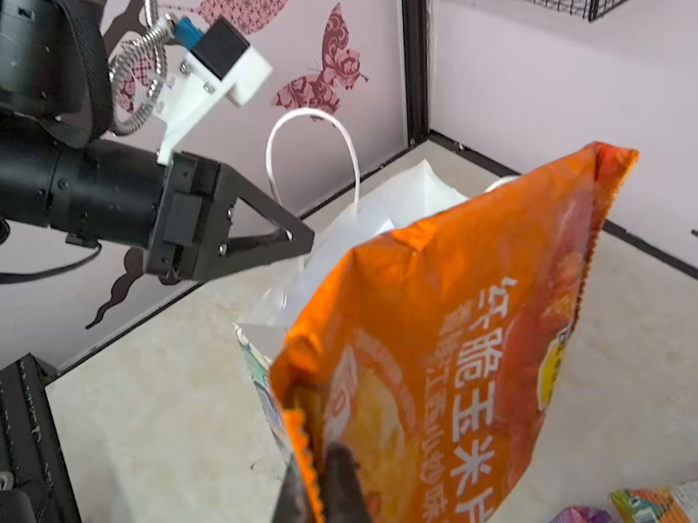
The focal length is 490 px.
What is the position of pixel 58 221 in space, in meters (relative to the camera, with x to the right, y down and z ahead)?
(-0.163, -0.022, 0.264)

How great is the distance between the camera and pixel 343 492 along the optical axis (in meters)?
0.084

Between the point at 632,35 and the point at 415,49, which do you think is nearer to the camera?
the point at 632,35

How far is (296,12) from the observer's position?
2.183 feet

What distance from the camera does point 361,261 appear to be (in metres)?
0.103

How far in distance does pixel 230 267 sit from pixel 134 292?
520 mm

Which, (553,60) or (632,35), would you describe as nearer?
(632,35)

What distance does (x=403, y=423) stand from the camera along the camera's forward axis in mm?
123

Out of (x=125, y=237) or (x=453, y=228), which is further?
(x=125, y=237)

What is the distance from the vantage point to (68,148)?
0.847 feet

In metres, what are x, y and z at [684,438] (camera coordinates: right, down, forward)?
(0.320, 0.154, 0.521)

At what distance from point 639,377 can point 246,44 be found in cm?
52.2

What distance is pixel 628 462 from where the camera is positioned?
0.511 m

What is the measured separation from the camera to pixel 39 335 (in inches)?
26.48

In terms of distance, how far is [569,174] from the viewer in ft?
0.468

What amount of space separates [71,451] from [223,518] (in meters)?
0.206
